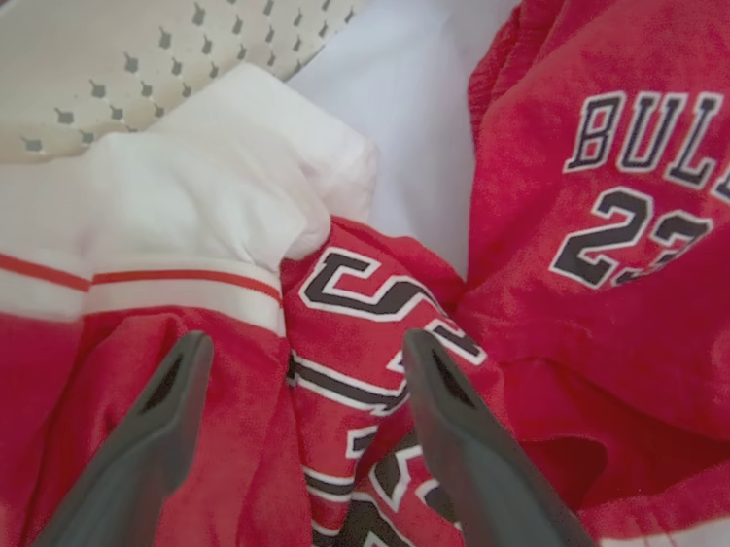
Distance, the red jersey located at (x=347, y=324) to the white garment located at (x=414, y=81)? Measure in m. Leave out the unit.
=> 0.117
How far is it from the spot at (x=715, y=80) over to the spot at (x=448, y=187)? Measure in m. Leave out the unit.
=> 0.090
Is the red jersey located at (x=347, y=324) nearer the camera than the white garment located at (x=414, y=81), or is it the reverse?
=> red jersey
